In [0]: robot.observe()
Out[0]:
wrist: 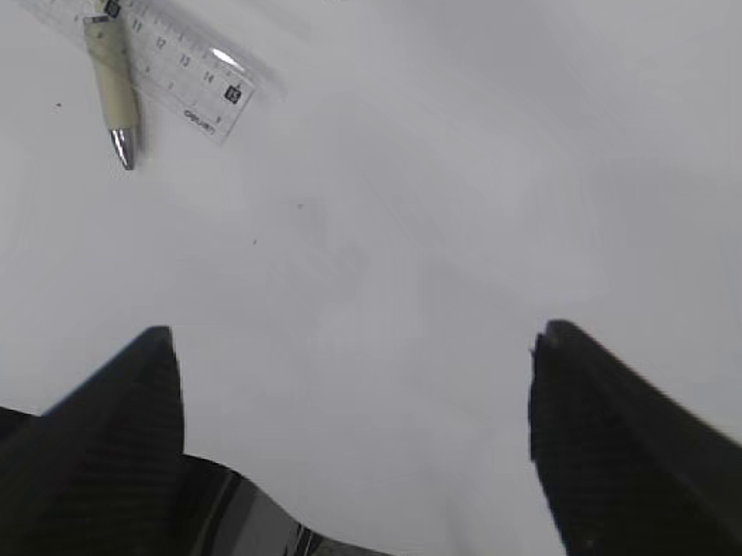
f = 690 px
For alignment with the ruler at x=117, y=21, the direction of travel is left.
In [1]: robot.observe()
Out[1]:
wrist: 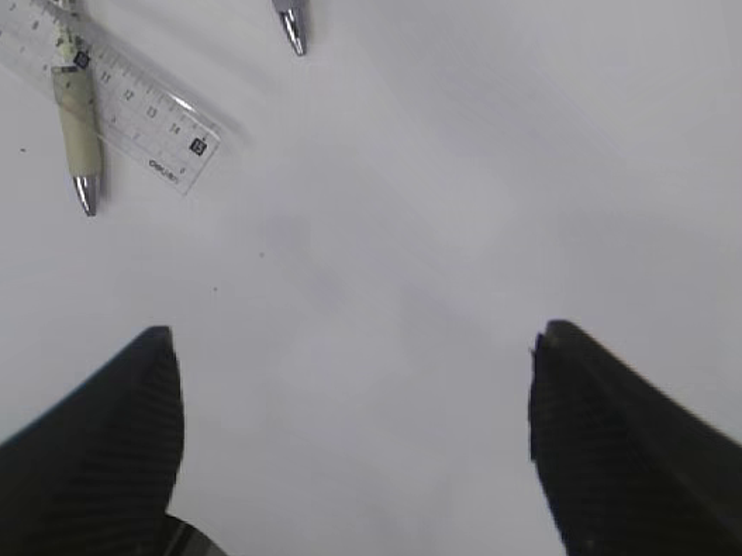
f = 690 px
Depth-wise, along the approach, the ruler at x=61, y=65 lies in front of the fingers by 143 mm.
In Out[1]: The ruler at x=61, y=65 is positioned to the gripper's left.
